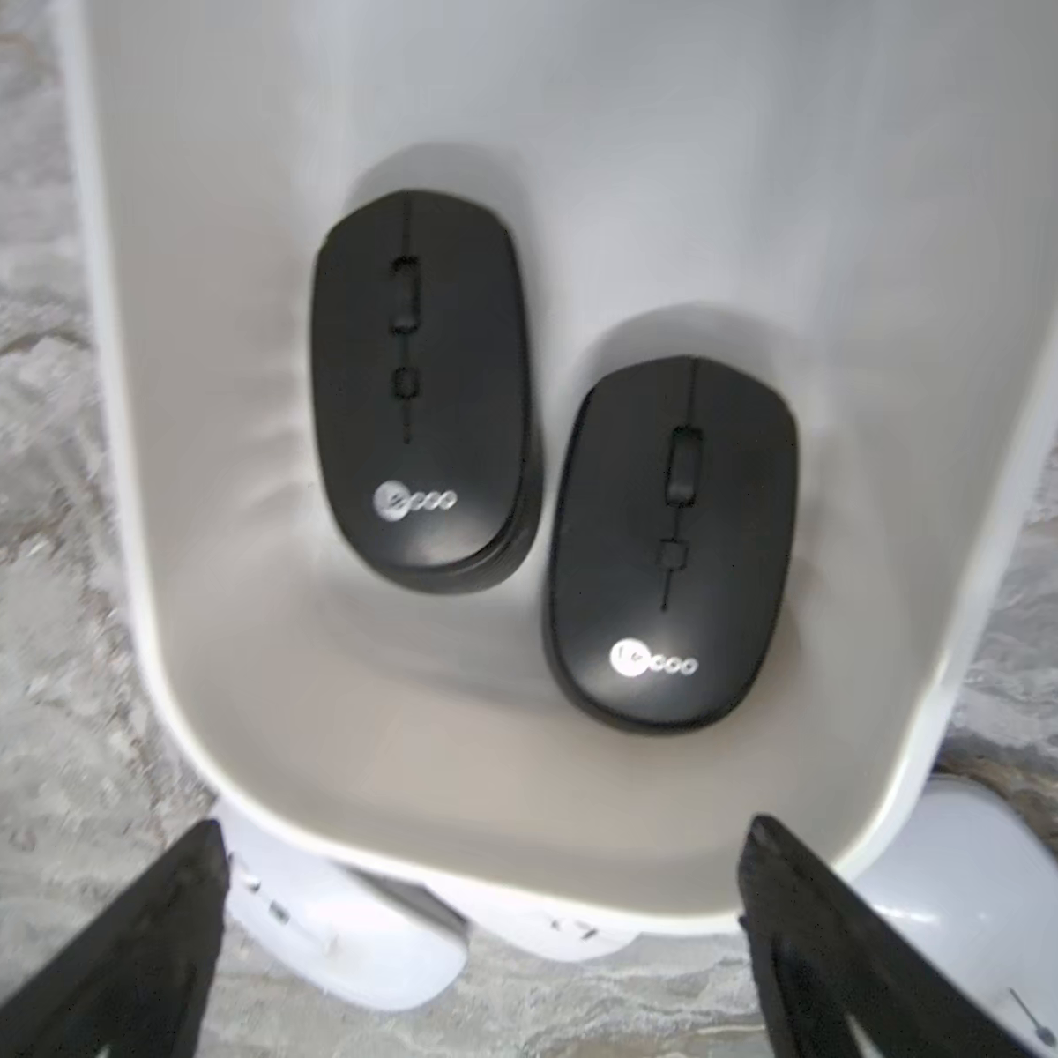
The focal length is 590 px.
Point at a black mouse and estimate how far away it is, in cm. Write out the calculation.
Position in the image: (677, 497)
Edge pixels: (644, 730), (699, 358)
Size in pixels = sqrt((699 - 644)^2 + (730 - 358)^2) = 376 px
Actual size ≈ 8.9 cm
Distance = focal length * actual size / size in pixels = 590 * 8.9 / 376 = 14.0 cm
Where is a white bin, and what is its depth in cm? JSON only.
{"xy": [824, 192], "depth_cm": 14.3}
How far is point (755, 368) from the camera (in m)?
0.157
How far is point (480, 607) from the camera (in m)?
0.187
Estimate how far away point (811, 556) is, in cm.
16.7
